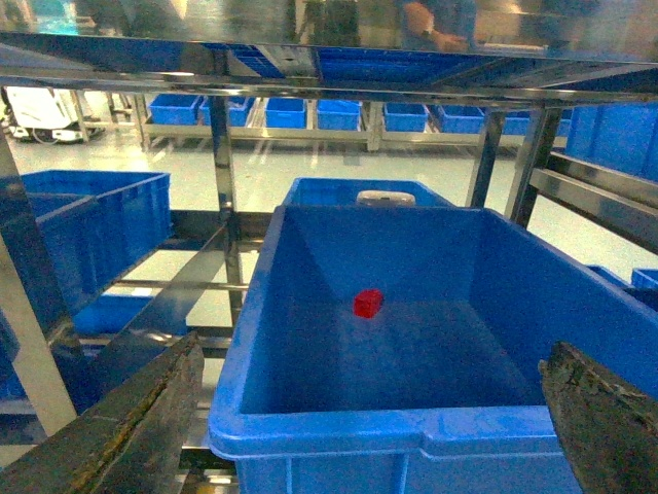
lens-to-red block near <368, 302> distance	66.3 centimeters
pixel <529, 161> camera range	100.5 centimeters
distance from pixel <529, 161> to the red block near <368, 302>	62.7 centimeters
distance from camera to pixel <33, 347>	35.1 centimeters
